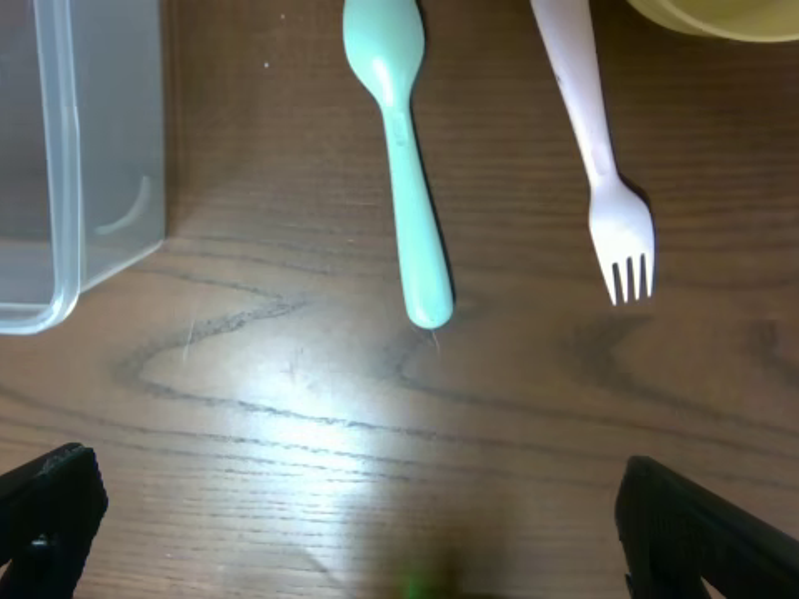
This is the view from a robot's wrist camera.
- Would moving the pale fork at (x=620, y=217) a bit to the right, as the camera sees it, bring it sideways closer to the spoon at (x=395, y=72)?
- No
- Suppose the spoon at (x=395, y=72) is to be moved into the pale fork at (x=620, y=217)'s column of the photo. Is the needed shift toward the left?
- No
